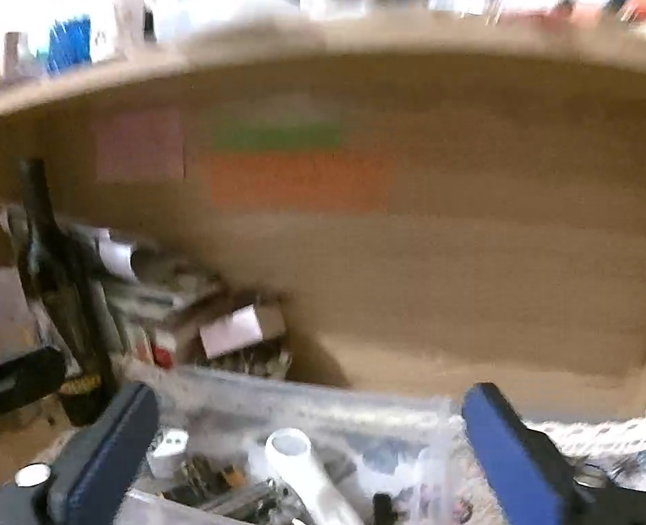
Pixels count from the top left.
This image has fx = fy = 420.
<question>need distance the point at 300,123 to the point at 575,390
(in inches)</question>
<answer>16.9 inches</answer>
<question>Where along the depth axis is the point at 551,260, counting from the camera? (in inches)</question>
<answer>15.2 inches</answer>
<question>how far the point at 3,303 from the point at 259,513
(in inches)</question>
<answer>15.4 inches</answer>
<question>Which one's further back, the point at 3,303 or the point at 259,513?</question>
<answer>the point at 3,303</answer>
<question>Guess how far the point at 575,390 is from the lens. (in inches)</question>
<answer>16.2 inches</answer>
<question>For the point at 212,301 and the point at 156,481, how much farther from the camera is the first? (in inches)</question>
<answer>5.2 inches</answer>
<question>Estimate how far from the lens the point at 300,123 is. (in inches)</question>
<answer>16.4 inches</answer>
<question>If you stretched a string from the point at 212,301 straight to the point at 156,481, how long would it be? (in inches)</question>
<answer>8.0 inches</answer>
